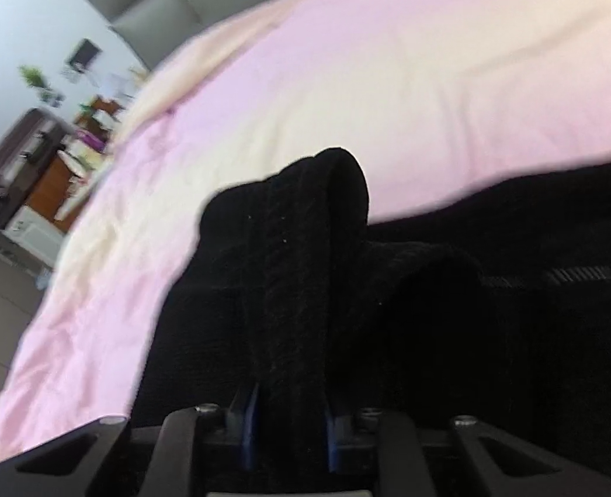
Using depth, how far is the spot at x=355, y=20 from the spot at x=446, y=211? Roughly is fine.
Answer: Best guess: 40 cm.
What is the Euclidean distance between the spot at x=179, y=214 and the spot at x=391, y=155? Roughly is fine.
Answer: 28 cm or so.
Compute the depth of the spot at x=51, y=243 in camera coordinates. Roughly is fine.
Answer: Maybe 187 cm.
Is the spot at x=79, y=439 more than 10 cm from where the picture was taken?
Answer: Nope
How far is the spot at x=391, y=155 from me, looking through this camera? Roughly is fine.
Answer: Estimated at 31 cm.
